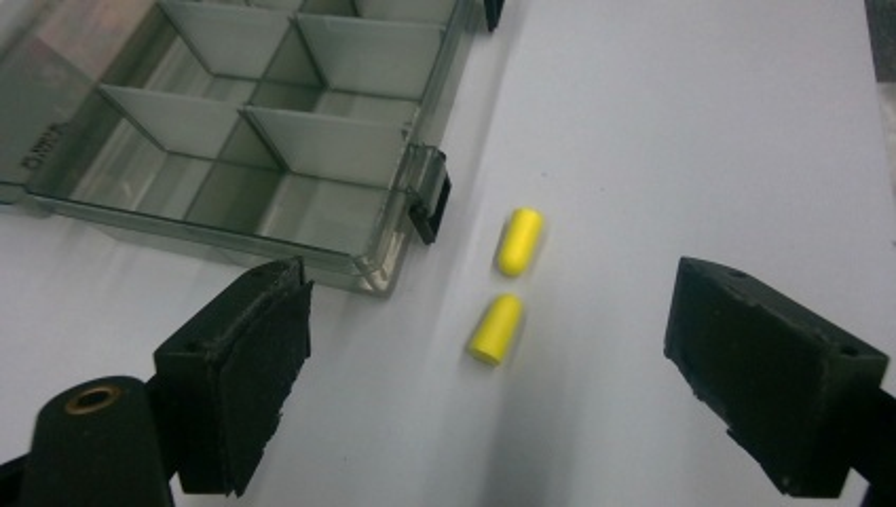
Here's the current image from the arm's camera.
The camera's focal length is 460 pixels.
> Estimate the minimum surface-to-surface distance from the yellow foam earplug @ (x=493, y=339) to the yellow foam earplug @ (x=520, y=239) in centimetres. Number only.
0.9
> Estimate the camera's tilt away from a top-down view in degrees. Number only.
24
